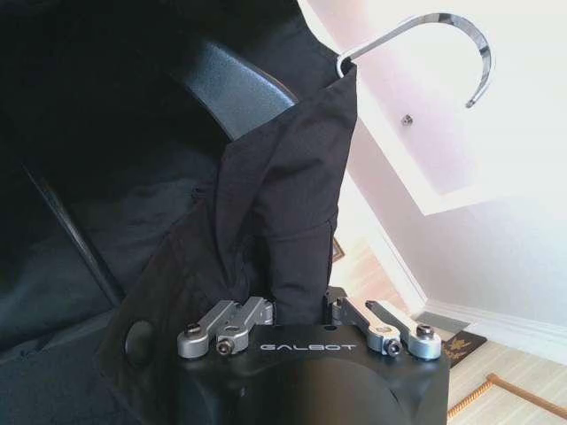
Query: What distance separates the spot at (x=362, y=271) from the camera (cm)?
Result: 381.3
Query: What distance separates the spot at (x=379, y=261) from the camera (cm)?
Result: 384.5
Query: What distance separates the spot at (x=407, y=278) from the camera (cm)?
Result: 385.0
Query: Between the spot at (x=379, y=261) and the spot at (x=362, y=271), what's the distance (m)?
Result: 0.223
